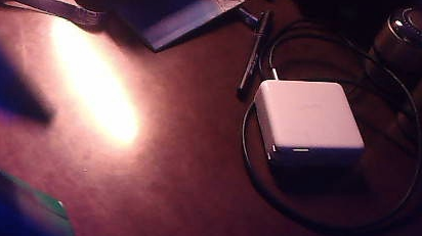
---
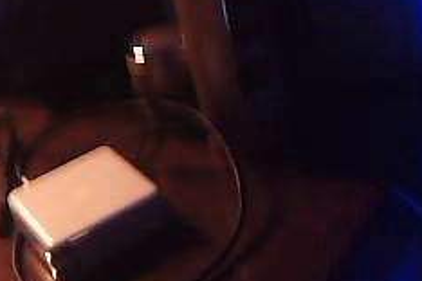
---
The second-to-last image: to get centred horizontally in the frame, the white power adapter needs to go left.
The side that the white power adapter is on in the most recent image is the left.
